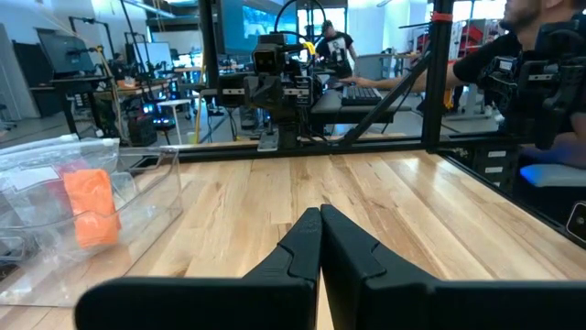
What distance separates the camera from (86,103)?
414.1 centimetres

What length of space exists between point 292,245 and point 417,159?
2.301 ft

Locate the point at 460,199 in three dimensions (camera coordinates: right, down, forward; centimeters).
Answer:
(28.6, 5.4, 51.2)

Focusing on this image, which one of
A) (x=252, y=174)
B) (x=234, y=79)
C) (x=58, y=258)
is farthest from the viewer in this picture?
(x=252, y=174)

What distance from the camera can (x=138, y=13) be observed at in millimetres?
4533

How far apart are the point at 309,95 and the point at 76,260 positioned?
463 mm

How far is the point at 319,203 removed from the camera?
0.523 meters

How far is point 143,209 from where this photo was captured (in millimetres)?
515

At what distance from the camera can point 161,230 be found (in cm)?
46.4

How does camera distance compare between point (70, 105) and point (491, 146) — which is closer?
point (491, 146)

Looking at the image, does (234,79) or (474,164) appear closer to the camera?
(234,79)

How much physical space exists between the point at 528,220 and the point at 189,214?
0.535m

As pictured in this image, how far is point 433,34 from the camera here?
687mm

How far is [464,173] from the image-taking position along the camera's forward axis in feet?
2.018

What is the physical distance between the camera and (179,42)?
15.476 feet

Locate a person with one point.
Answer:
(482, 70)

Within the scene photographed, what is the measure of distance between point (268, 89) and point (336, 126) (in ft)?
2.139

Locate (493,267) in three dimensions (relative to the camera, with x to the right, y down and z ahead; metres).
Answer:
(0.236, 0.118, 0.351)
